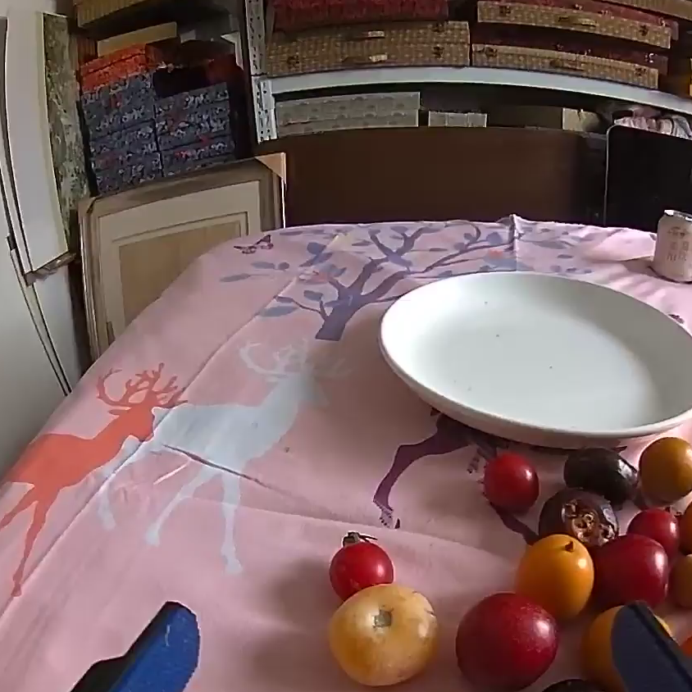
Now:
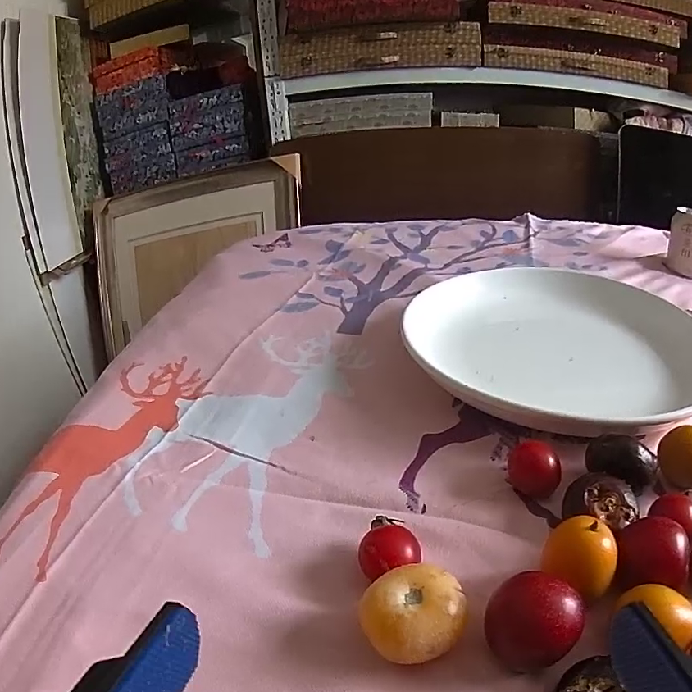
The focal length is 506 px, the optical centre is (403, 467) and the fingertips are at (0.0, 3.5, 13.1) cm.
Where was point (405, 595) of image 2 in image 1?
[374, 617]
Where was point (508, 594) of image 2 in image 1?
[479, 617]
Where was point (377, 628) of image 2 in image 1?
[346, 650]
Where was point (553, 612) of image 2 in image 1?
[525, 636]
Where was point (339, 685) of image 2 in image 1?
out of view
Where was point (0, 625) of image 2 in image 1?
out of view
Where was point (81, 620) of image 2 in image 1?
[55, 636]
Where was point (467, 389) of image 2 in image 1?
[444, 399]
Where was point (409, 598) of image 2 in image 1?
[378, 620]
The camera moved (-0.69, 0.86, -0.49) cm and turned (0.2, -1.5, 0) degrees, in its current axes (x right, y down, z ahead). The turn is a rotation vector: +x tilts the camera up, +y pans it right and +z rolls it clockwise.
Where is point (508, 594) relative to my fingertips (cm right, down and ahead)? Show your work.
In image 1: (479, 617)
Lens distortion: small
Corrected for the turn = (479, 617) rotated by (-0.2, 1.5, 0) degrees = (493, 620)
Parallax in y = 620 − 594 = 26 px
Pixels from centre = 620 − 467 = 153 px
Depth = (focal length × move down − pixels from centre × move ahead) / parallax = (506 × 0.86 − 153 × (-0.49)) / 26 = (435.16 − (-74.97)) / 26 = 510.13 / 26 = 19.6 cm
Right of the camera ≈ 4.2 cm
Down from the camera ≈ 5.1 cm
From the fingertips = (right, down, depth) − fingertips = (4.2, 5.1, 19.6) − (0.0, 3.5, 13.1) = (4.2, 1.6, 6.5) cm
Between the fingers? no
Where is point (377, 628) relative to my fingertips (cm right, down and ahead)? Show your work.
In image 1: (346, 650)
Lens distortion: too large to triangulate
Estimated depth ≈ 18.8 cm
Right of the camera ≈ -1.0 cm
Down from the camera ≈ 6.2 cm
From the fingertips = (right, down, depth) − fingertips = (-1.0, 6.2, 18.8) − (0.0, 3.5, 13.1) = (-1.0, 2.7, 5.7) cm
Between the fingers? no
